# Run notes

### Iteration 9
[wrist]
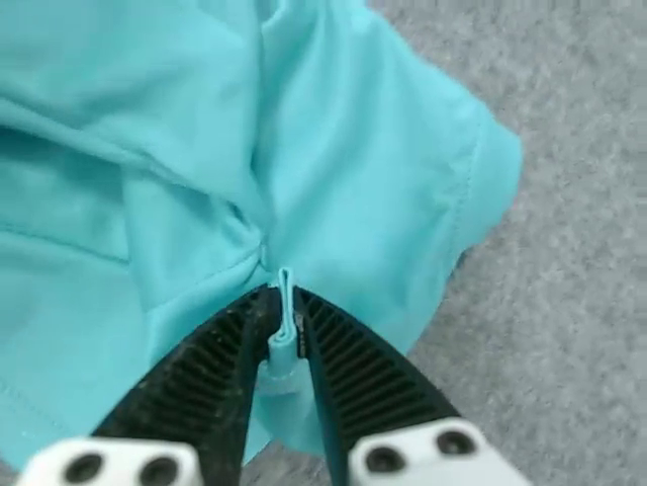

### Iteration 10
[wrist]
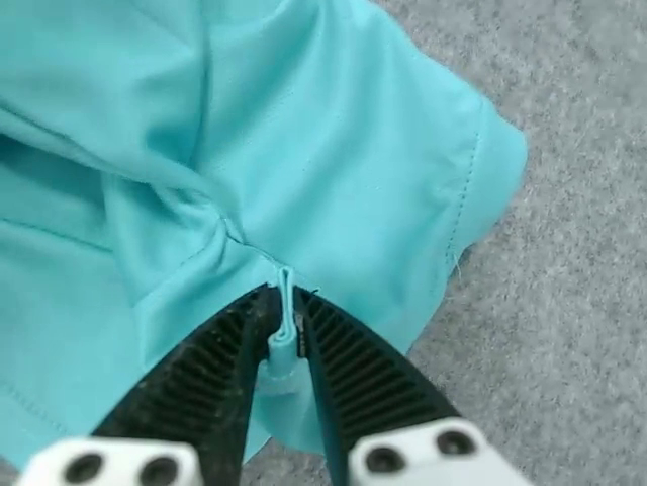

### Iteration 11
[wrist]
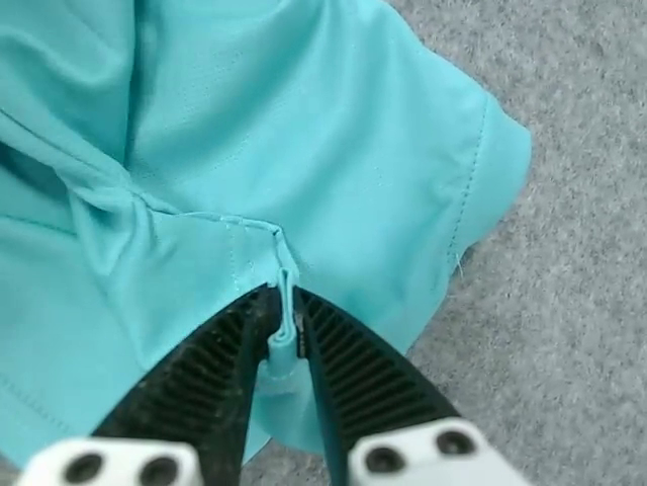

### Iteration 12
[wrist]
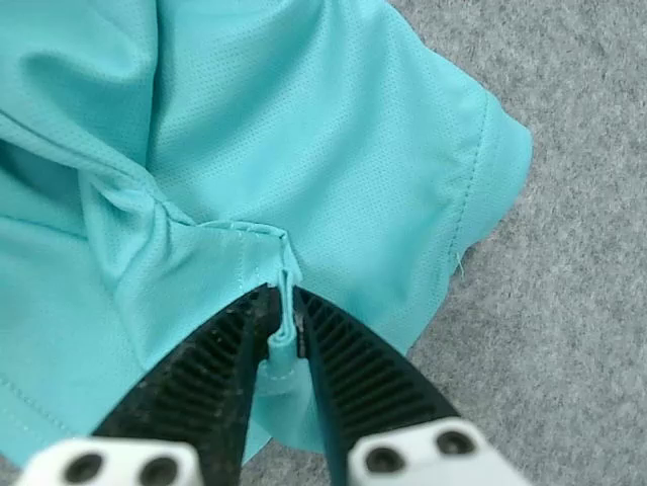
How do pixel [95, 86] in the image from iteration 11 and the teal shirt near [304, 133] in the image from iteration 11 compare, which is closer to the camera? pixel [95, 86] in the image from iteration 11
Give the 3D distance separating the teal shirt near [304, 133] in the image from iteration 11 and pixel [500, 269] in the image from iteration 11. 11.5 centimetres
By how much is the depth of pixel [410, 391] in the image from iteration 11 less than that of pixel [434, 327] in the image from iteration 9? 11.3 centimetres
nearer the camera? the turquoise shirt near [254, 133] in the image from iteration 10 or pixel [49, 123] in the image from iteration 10 pixel [49, 123] in the image from iteration 10
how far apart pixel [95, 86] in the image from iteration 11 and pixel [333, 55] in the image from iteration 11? 7.9 centimetres
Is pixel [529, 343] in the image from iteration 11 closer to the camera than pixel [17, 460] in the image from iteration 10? no
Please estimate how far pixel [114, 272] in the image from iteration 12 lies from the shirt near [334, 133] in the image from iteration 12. 8.7 centimetres
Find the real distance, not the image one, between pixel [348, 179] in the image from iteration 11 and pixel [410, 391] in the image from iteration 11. 8.9 centimetres
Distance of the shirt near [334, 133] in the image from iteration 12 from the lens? 16.1 centimetres
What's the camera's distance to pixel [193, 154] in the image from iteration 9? 14.7 centimetres
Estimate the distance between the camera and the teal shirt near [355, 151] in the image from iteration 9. 16.5 centimetres
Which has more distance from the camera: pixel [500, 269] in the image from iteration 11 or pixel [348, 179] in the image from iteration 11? pixel [500, 269] in the image from iteration 11
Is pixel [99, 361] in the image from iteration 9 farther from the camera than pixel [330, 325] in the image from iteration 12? yes
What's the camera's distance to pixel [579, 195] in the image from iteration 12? 22.8 centimetres
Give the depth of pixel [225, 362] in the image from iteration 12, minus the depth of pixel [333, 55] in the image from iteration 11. -6.4 centimetres
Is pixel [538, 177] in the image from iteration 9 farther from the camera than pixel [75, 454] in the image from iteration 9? yes
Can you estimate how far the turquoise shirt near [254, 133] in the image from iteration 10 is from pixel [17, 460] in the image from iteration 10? 13.0 centimetres
